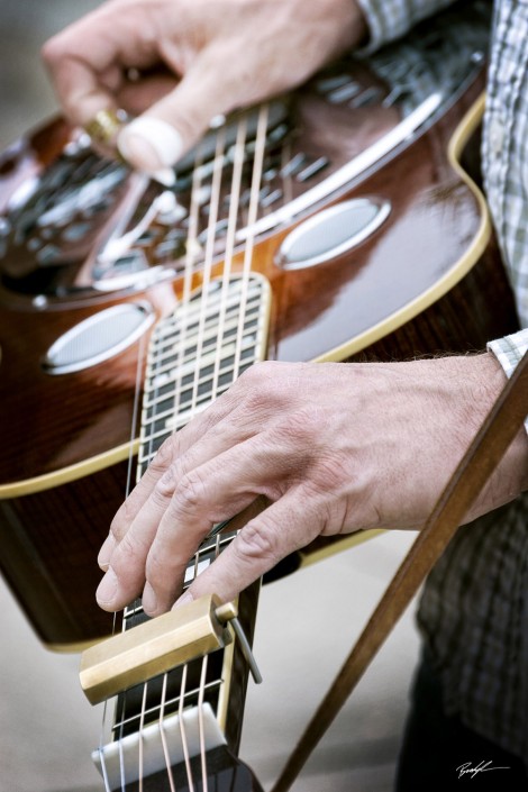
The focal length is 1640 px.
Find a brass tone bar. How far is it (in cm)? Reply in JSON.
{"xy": [152, 648], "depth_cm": 66.3}
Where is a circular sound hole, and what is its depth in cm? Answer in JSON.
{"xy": [331, 233], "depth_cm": 87.3}
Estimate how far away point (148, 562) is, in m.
0.685
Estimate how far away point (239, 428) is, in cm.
69.7
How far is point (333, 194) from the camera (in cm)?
91.4
